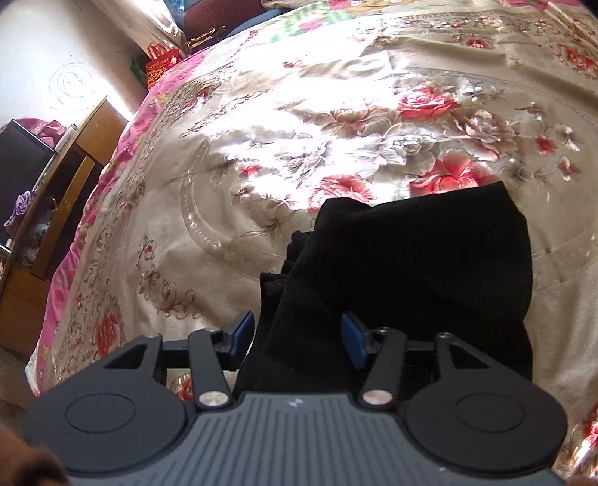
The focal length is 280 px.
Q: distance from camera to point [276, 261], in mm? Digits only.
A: 299
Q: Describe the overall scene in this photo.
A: A dark gripper with two fingers reaches over a bed covered in a shiny, light-coloured spread with red flowers and a pink edge. A piece of black fabric lies on the bed in front of the gripper. To the left, beside the bed, there is a wooden piece of furniture with assorted items on it, near a pale wall.
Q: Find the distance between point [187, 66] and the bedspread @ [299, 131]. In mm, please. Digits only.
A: 975
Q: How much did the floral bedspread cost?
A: The photo doesn't show its price, so I can't tell.
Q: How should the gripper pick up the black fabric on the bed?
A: Pinch a raised fold of the black fabric gently and lift slowly, taking care not to catch the cover underneath.
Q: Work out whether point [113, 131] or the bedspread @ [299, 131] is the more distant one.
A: point [113, 131]
